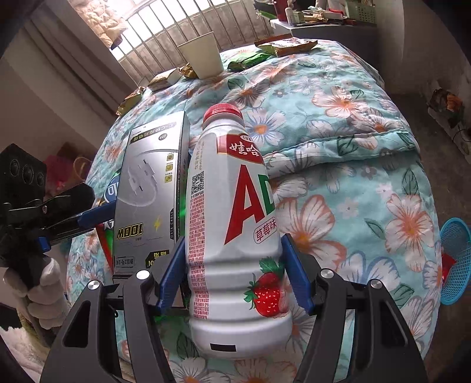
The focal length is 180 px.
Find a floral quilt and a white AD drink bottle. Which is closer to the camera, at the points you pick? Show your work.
Floral quilt: at (352, 193), depth ≈ 13.0 cm
White AD drink bottle: at (239, 311), depth ≈ 7.4 cm
Compare the depths: 7.4 < 13.0
Answer: white AD drink bottle
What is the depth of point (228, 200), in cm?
9.7
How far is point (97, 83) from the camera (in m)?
0.82
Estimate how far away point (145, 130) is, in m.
0.18
